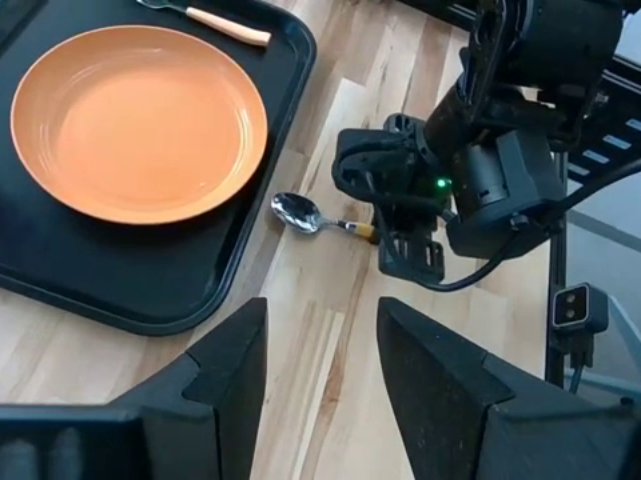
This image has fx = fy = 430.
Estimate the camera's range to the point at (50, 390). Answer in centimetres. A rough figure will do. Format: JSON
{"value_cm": 34}

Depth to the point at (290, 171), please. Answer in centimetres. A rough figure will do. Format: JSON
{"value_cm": 50}

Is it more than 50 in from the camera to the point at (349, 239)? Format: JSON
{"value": false}

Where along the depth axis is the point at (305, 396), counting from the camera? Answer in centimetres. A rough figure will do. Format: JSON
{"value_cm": 40}

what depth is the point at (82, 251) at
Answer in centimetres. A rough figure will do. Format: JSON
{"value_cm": 40}

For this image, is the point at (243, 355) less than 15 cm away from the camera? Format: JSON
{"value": true}

